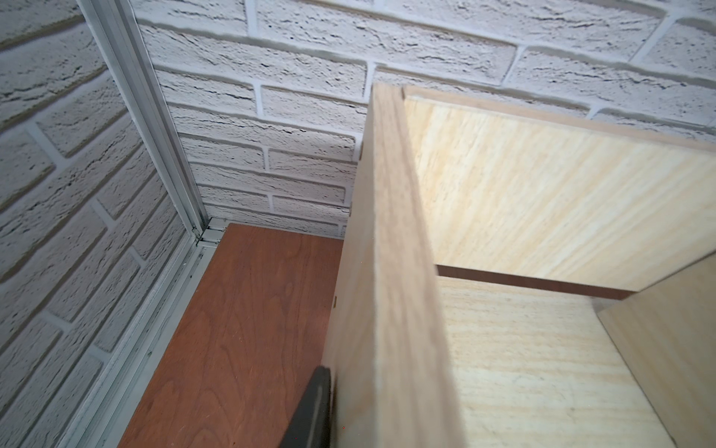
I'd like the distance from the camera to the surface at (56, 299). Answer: 285 mm
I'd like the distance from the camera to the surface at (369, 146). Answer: 93 mm
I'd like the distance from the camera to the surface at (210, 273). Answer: 427 mm
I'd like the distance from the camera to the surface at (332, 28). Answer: 288 mm
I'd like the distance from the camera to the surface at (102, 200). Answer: 322 mm
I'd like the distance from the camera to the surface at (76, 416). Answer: 324 mm
